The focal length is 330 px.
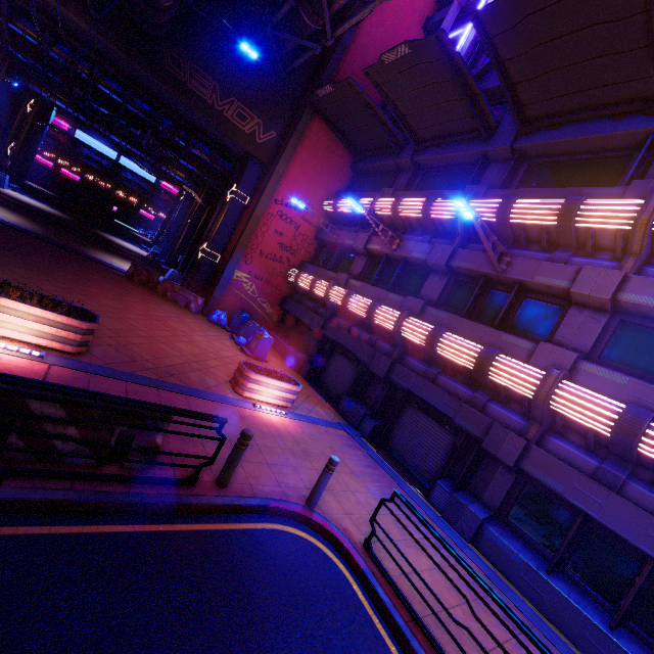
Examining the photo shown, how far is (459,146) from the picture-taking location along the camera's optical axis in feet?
44.7

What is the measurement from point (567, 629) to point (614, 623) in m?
0.84

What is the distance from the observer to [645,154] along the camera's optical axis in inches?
344

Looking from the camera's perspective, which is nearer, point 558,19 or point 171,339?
point 558,19

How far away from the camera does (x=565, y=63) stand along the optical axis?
357 inches

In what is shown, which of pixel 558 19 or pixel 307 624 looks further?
pixel 558 19

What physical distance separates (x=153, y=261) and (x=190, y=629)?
87.1 feet

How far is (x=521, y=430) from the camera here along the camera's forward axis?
861 cm

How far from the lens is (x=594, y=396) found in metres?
7.14

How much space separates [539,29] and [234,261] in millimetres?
14679

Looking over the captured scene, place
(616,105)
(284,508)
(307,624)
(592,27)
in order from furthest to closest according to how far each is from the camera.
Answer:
(616,105), (592,27), (284,508), (307,624)

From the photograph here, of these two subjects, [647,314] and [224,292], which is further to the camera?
[224,292]

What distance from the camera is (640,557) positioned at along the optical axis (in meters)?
6.55

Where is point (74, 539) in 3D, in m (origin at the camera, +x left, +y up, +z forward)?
(3.00, -2.51, 3.87)

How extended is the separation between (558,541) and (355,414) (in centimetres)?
671

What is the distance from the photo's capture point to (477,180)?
1286 centimetres

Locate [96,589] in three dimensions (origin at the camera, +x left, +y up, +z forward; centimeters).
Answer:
(247, -281, 351)

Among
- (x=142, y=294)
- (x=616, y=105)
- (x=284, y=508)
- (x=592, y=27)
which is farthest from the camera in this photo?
(x=142, y=294)

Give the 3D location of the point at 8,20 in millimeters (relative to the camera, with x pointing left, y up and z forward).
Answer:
(14647, 14083, 15047)

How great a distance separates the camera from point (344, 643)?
171 inches

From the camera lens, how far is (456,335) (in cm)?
1027

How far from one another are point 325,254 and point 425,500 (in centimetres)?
1424

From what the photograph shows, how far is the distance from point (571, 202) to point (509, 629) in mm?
9570
